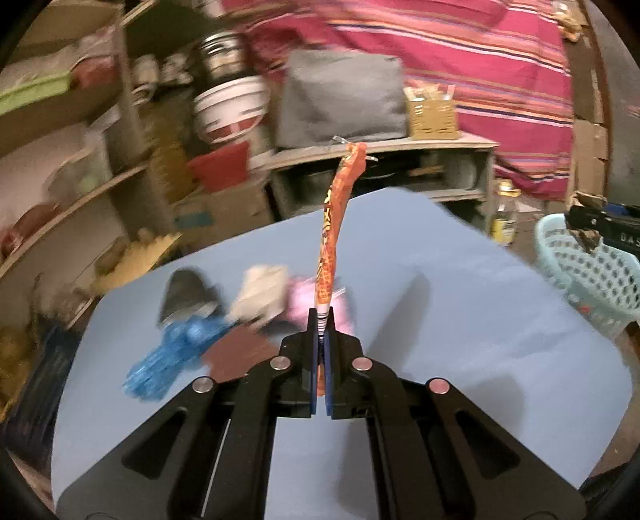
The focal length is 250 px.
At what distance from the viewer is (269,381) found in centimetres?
6.7

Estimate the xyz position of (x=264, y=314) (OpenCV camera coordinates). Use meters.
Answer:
(-0.050, 0.053, 0.216)

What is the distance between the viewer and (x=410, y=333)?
21.6 cm

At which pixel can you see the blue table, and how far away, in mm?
(460, 320), 211 mm

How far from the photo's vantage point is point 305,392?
6.9 cm

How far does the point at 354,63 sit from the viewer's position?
1.995 ft

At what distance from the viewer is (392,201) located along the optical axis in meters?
0.453

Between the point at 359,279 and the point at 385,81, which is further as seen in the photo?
the point at 385,81

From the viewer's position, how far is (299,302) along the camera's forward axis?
0.757ft

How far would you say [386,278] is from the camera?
0.288 meters

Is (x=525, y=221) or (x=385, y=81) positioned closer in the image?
(x=385, y=81)

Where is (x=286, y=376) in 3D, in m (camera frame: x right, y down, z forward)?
(-0.011, 0.039, 0.073)

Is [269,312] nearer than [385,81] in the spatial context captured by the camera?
Yes

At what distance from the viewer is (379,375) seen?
7.0cm

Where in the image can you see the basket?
(588,276)

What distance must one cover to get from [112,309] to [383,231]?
1.718ft

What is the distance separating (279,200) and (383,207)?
43.9 cm

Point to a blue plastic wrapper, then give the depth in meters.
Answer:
(168, 356), 0.209 meters

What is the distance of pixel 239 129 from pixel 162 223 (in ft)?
1.446

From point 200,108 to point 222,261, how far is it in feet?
2.478

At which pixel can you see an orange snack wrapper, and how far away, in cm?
[334, 224], 10.3 cm
